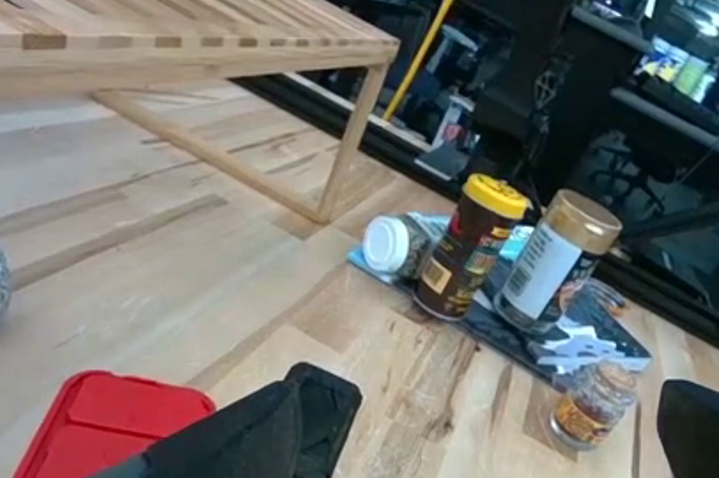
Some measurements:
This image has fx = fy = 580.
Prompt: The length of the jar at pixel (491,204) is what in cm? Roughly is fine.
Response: roughly 11 cm

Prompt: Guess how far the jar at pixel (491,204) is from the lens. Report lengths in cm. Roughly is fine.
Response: roughly 41 cm

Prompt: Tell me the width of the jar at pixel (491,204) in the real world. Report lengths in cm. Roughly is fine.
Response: roughly 4 cm

